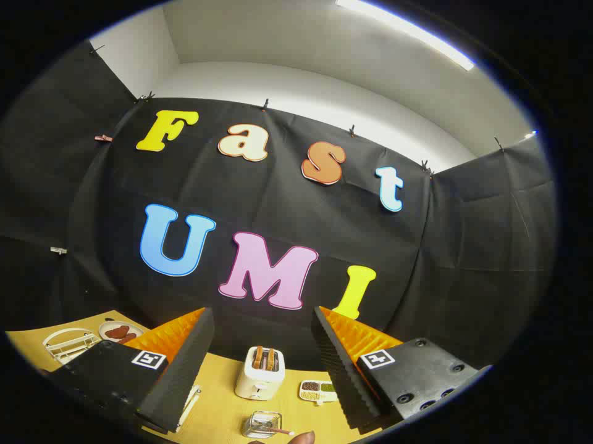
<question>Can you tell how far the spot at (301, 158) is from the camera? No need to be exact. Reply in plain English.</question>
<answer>The spot at (301, 158) appears at a camera distance of 0.93 meters.</answer>
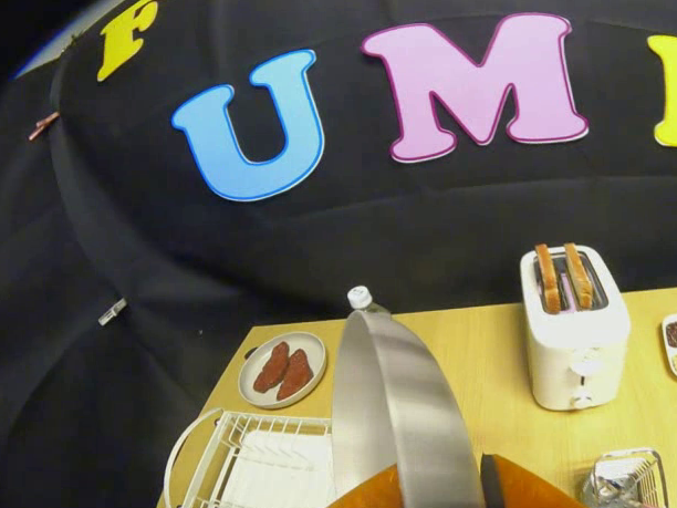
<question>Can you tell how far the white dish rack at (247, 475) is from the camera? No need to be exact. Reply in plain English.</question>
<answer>The white dish rack at (247, 475) appears at a camera distance of 0.47 meters.</answer>
